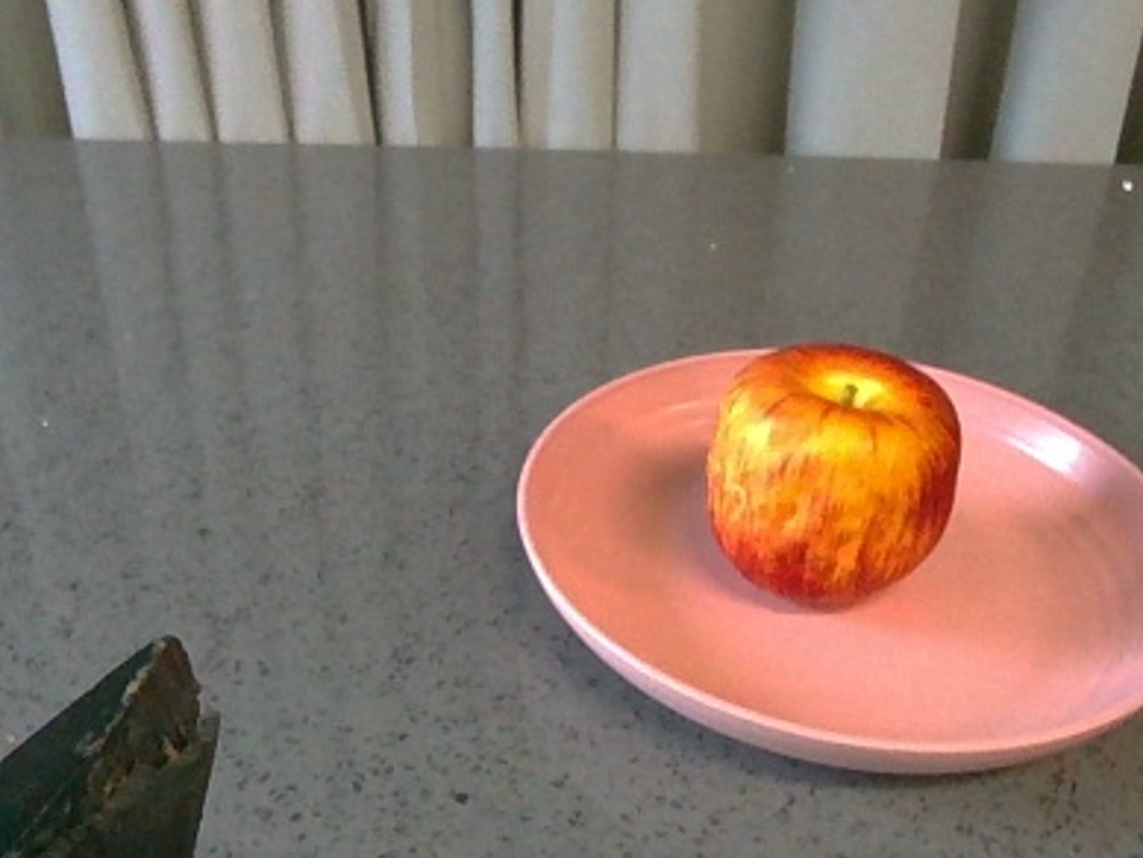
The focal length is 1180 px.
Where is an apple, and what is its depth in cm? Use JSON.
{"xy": [835, 451], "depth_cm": 30.4}
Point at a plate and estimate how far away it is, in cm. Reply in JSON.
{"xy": [1050, 618], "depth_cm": 33.3}
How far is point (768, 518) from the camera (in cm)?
31.5
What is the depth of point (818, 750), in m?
0.27
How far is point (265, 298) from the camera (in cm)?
53.9
